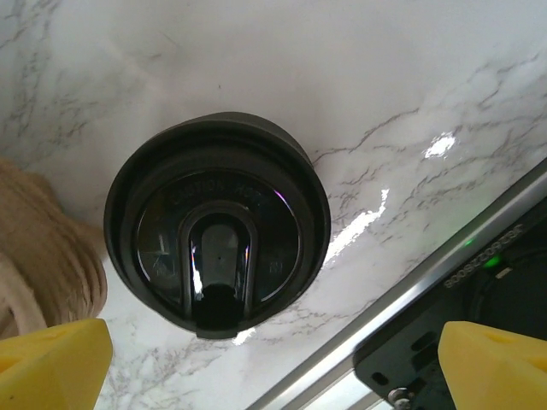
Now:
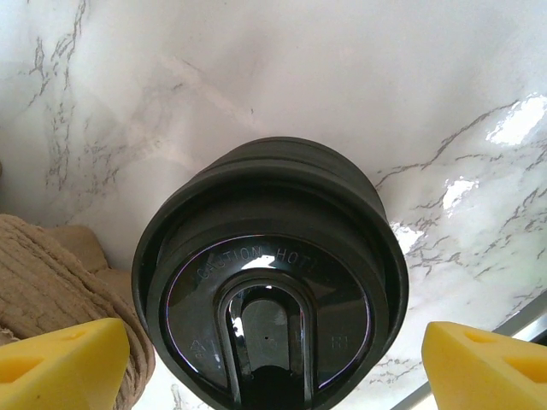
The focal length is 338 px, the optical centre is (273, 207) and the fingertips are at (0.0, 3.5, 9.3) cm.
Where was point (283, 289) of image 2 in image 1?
[237, 217]
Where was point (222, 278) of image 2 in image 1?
[189, 204]
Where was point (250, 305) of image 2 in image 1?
[209, 229]
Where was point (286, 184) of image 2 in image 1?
[248, 140]
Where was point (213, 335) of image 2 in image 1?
[175, 254]
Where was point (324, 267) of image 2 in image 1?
[270, 203]
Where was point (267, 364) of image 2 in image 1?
[217, 281]
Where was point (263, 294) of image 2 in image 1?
[221, 221]
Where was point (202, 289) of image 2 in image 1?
[171, 213]
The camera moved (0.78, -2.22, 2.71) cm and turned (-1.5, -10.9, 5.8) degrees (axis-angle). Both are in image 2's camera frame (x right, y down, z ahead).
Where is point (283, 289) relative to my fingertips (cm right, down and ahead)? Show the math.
Match in image 1: (237, 217)
Lens distortion: small
With the camera's turn undone = (237, 217) rotated by (1.5, 10.9, -5.8) degrees = (302, 208)
Parallax in y = 208 - 289 = -81 px
Pixels from centre = 208 - 207 = 1 px
Depth = (focal length × move down - pixels from centre × move ahead) / parallax = (338 × (-2.22) - 1 × 2.71) / (-81) = (-750.36 - 2.71) / (-81) = -753.07 / (-81) = 9.3 cm
Right of the camera = (x - centre x) × depth / focal length = (283 - 273) × 9.3 / 338 = 0.3 cm
Down from the camera = (y - centre y) × depth / focal length = (289 - 207) × 9.3 / 338 = 2.3 cm
From the fingertips = (right, down, depth) - fingertips = (0.3, 2.3, 9.3) - (0.0, 3.5, 9.3) = (0.3, -1.2, 0.0) cm
Would closing now pinch that exact spot? maybe
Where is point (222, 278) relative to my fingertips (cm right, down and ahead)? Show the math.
Match in image 1: (189, 204)
Lens distortion: small
With the camera's turn undone = (189, 204) rotated by (1.5, 10.9, -5.8) degrees = (255, 200)
Parallax in y = 200 - 278 = -78 px
Pixels from centre = 200 - 207 = -7 px
Depth = (focal length × move down - pixels from centre × move ahead) / parallax = (338 × (-2.22) - (-7) × 2.71) / (-78) = (-750.36 - (-18.97)) / (-78) = -731.39 / (-78) = 9.4 cm
Right of the camera = (x - centre x) × depth / focal length = (222 - 273) × 9.4 / 338 = -1.4 cm
Down from the camera = (y - centre y) × depth / focal length = (278 - 207) × 9.4 / 338 = 2.0 cm
From the fingertips = (right, down, depth) - fingertips = (-1.4, 2.0, 9.4) - (0.0, 3.5, 9.3) = (-1.4, -1.5, 0.1) cm
Would closing now pinch that exact spot? maybe
